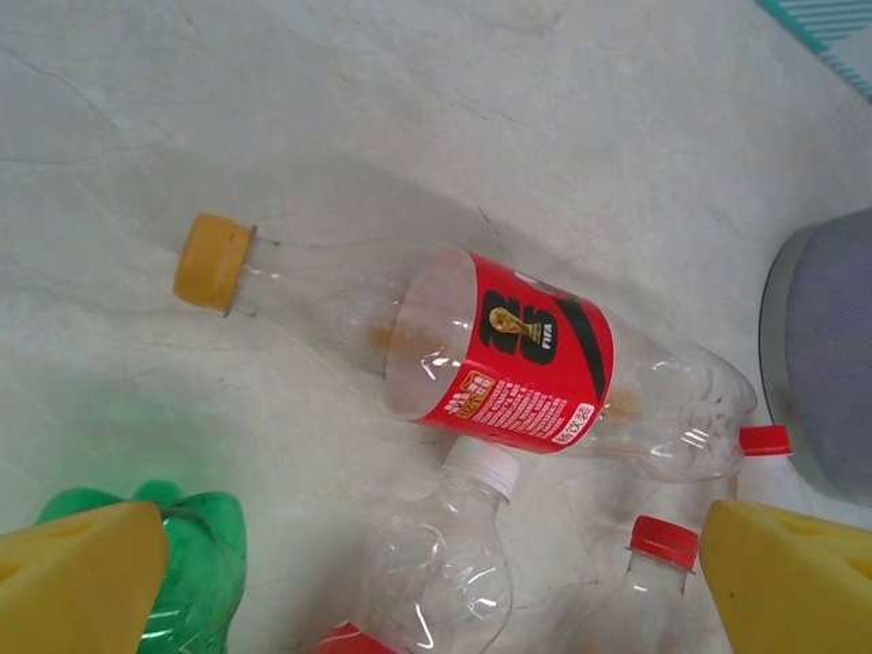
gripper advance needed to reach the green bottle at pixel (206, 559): 4 centimetres
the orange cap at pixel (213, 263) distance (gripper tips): 11 centimetres
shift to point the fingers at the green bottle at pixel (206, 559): 6 centimetres left; 5 centimetres down
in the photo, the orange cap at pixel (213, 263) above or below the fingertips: above
